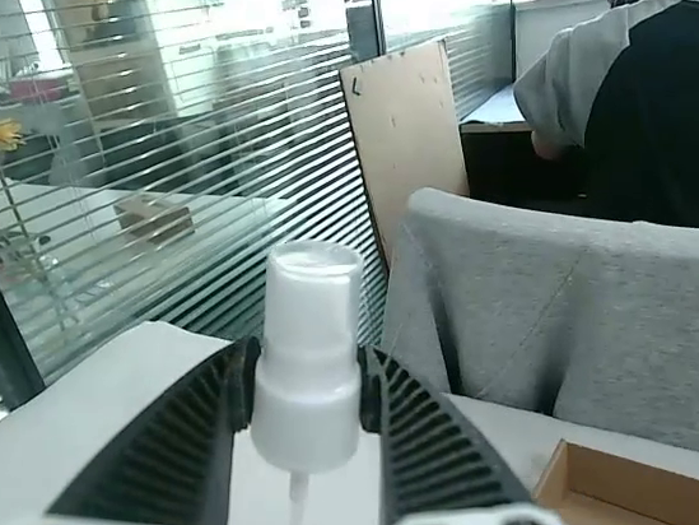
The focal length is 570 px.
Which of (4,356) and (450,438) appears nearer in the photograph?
(450,438)

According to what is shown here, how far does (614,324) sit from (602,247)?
0.07 m

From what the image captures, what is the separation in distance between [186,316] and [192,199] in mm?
197

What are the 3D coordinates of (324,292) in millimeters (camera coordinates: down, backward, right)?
(6, -123, -5)

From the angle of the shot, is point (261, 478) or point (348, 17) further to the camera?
point (348, 17)

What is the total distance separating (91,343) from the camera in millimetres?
816

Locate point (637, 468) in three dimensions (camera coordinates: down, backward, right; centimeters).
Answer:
(15.5, -43.6, 21.7)

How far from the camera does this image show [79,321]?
79.6 cm

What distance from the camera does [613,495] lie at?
45.5 cm

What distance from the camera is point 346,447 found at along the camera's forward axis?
0.13m

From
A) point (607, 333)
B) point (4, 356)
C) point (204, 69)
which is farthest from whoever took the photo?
point (204, 69)

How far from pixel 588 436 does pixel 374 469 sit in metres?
0.20

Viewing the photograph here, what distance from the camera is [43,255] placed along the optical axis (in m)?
0.75

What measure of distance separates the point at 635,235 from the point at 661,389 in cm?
13.4

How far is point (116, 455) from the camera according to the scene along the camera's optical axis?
9.0 cm

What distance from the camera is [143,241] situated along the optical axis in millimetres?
880

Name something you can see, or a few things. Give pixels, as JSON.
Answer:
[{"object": "thin dip tube", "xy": [296, 516]}]

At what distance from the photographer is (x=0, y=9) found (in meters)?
0.69
